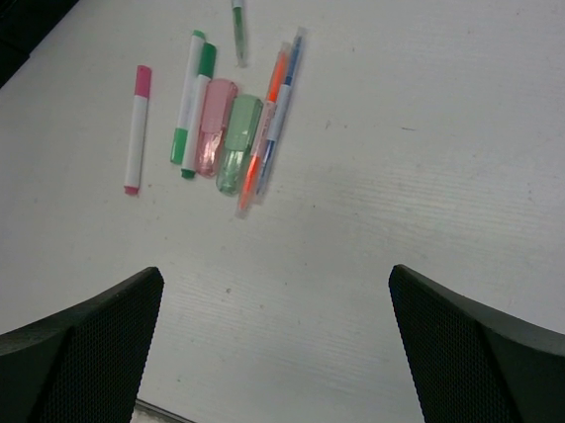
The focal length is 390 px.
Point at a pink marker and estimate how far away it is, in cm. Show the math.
Location: (138, 126)
Opposite edges: (130, 195), (145, 66)
Size in the image = √((145 − 130)² + (195 − 66)²) = 130 px
Actual size ≈ 12.2 cm
Distance from the camera = focal length × actual size / size in the image = 390 × 12.2 / 130 = 36.6 cm
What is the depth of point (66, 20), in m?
0.40
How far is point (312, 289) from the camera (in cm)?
30.7
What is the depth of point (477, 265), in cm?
27.7
